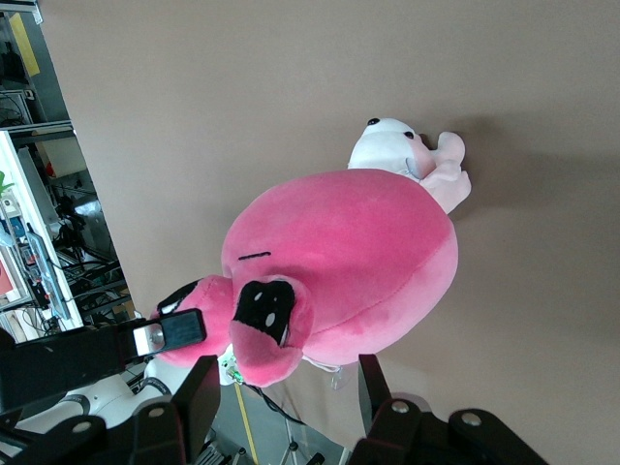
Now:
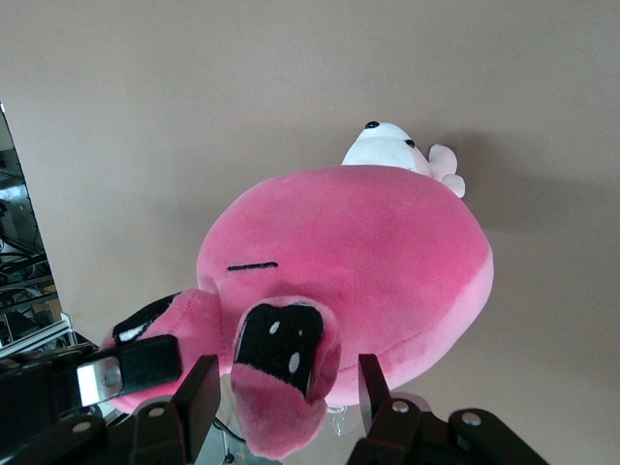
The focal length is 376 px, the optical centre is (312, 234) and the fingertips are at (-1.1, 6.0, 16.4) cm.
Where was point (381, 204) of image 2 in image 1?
[350, 202]
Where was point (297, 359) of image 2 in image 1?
[272, 317]
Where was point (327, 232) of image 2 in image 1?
[306, 227]
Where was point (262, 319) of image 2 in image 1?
[250, 291]
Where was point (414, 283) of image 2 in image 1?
[372, 263]
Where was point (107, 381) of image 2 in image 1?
[153, 339]
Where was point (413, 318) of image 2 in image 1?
[373, 290]
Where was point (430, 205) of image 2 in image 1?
[392, 201]
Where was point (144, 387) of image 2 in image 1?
[180, 346]
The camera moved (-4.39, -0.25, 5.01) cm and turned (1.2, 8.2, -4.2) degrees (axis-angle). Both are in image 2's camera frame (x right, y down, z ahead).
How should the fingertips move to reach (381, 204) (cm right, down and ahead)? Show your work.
In image 1: (350, 202)
Lens distortion: small
Without the rotation = (350, 202) rotated by (-1.2, -8.2, 4.2) degrees = (298, 211)
Parallax in x = 298 − 381 = -83 px
Pixels from centre = 298 − 312 = -14 px
Depth = (focal length × move right − pixels from centre × move ahead) ÷ parallax = (376 × (-4.39) − (-14) × 5.01) ÷ (-83) = (-1650.64 − (-70.14)) ÷ (-83) = -1580.5 ÷ (-83) = 19.0 cm
Right of the camera = (x − centre x) × depth ÷ focal length = (381 − 312) × 19.0 ÷ 376 = 3.5 cm
Down from the camera = (y − centre y) × depth ÷ focal length = (204 − 234) × 19.0 ÷ 376 = -1.5 cm
Offset = (right, down, depth) − fingertips = (3.5, -1.5, 19.0) − (-1.1, 6.0, 16.4) = (4.6, -7.5, 2.6) cm
Would the fingertips close on that exact spot? no
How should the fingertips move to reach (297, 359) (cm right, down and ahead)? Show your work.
In image 1: (272, 317)
Lens distortion: small
Without the rotation = (272, 317) rotated by (-1.2, -8.2, 4.2) degrees = (210, 322)
Parallax in x = 210 − 297 = -87 px
Pixels from centre = 210 − 312 = -102 px
Depth = (focal length × move right − pixels from centre × move ahead) ÷ parallax = (376 × (-4.39) − (-102) × 5.01) ÷ (-87) = (-1650.64 − (-511.02)) ÷ (-87) = -1139.62 ÷ (-87) = 13.1 cm
Right of the camera = (x − centre x) × depth ÷ focal length = (297 − 312) × 13.1 ÷ 376 = -0.5 cm
Down from the camera = (y − centre y) × depth ÷ focal length = (359 − 234) × 13.1 ÷ 376 = 4.4 cm
Offset = (right, down, depth) − fingertips = (-0.5, 4.4, 13.1) − (-1.1, 6.0, 16.4) = (0.6, -1.6, -3.3) cm
Would the fingertips close on that exact spot? no
